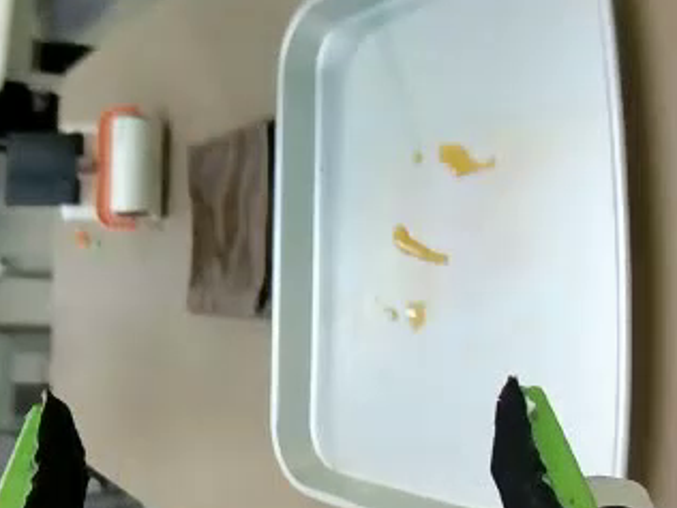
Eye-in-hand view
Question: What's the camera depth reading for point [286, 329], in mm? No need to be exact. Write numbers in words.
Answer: five hundred sixty-five millimetres

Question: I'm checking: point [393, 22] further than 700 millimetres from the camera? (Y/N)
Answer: N

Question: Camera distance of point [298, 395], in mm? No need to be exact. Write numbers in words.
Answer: five hundred sixty-six millimetres

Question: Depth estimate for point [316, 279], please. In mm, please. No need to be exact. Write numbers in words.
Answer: five hundred seventy-four millimetres

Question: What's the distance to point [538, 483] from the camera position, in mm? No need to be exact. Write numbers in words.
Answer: one hundred sixteen millimetres

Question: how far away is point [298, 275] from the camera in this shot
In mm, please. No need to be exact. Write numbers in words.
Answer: five hundred seventy millimetres

